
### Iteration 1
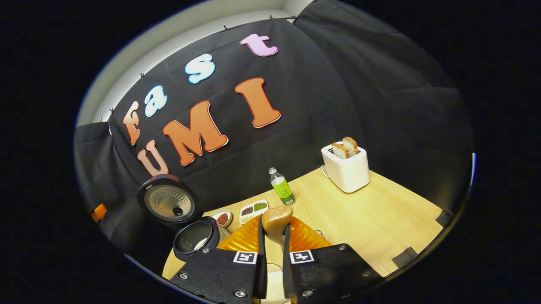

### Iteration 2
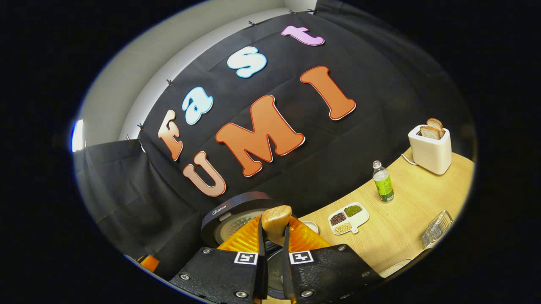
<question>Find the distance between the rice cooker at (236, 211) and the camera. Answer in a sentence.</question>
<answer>The rice cooker at (236, 211) lies at roughly 232 mm from the camera.</answer>
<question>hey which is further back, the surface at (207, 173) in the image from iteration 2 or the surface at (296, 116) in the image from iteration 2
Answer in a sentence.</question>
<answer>Between the surface at (207, 173) in the image from iteration 2 and the surface at (296, 116) in the image from iteration 2, the more distant from the lens is the surface at (207, 173) in the image from iteration 2.</answer>
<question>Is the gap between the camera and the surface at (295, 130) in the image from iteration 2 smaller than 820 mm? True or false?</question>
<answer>true</answer>
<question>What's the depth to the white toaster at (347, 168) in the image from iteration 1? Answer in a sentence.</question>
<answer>From the look of it, the white toaster at (347, 168) in the image from iteration 1 is 414 mm from the camera.</answer>
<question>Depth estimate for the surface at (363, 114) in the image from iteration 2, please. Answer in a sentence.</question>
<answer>The camera is separated from the surface at (363, 114) in the image from iteration 2 by 528 mm.</answer>
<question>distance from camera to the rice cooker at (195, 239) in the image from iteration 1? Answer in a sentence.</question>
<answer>From where the picture was taken, the rice cooker at (195, 239) in the image from iteration 1 is about 380 mm away.</answer>
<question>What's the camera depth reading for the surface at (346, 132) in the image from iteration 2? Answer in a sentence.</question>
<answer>Relative to the camera, the surface at (346, 132) in the image from iteration 2 sits at a depth of 568 mm.</answer>
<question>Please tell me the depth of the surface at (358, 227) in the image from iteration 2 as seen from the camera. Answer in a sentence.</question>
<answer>In camera coordinates, the surface at (358, 227) in the image from iteration 2 has a depth of 357 mm.</answer>
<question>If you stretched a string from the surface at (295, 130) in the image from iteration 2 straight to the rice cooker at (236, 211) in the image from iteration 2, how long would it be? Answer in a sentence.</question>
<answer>In the real scene, the surface at (295, 130) in the image from iteration 2 and the rice cooker at (236, 211) in the image from iteration 2 are separated by 488 mm, point to point.</answer>
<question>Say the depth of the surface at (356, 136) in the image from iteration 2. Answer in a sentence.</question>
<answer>The estimated depth of the surface at (356, 136) in the image from iteration 2 from the camera is 562 mm.</answer>
